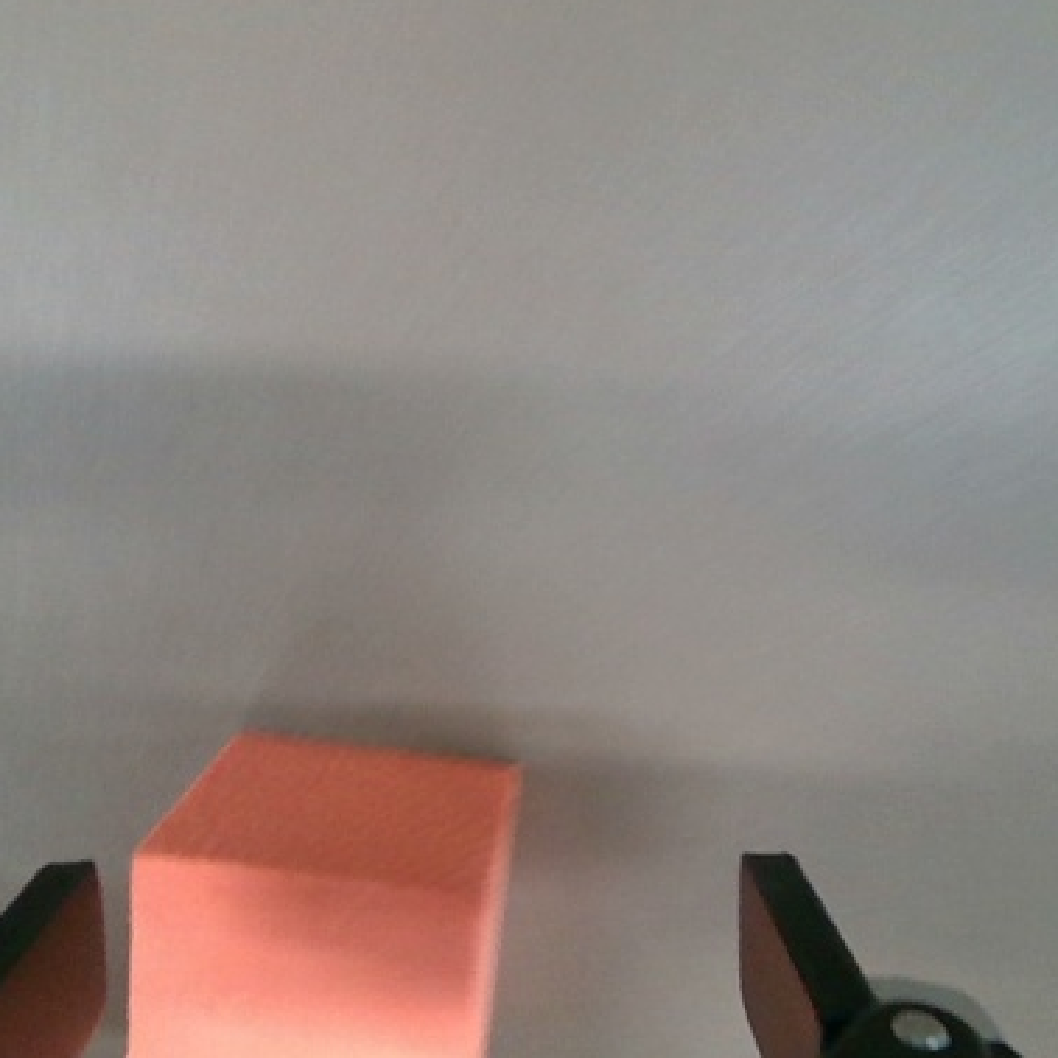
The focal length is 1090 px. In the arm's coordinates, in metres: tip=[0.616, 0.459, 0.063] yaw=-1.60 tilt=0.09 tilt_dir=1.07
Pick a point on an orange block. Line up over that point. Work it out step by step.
Orange block: pixel (326, 941)
Going straight down, the gripper lands at: (432, 844)
Error right in the image ≈ -0.015 m
Error up in the image ≈ -0.010 m
Image right, in the arm's axes = (cos(yaw), sin(yaw)) = (cos(-1.60), sin(-1.60)) = (-0.029, -1.000)
Image up, in the arm's axes = (-sin(yaw), cos(yaw)) = (1.000, -0.029)
Move = error right · image right + error up · image up = -0.015 · (-0.029, -1.000) + (-0.010) · (1.000, -0.029) = (-0.010, 0.015) m
Target = tip + move = (0.616, 0.459) + (-0.010, 0.015) = (0.606, 0.474) m
Length of the move = √((-0.010)² + 0.015²) = 0.018 m
Lined up already (within 0.02 m)? 0.018 < 0.02, so yes
